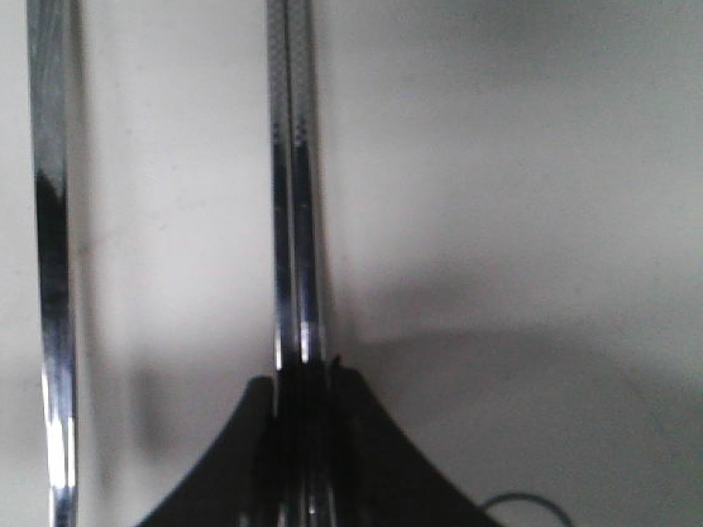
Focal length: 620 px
| TCP lateral offset to the fork handle at pixel (51, 253) | Left by 5.5 cm |
| fingertip approach distance the fork handle at pixel (51, 253) | 2.5 cm |
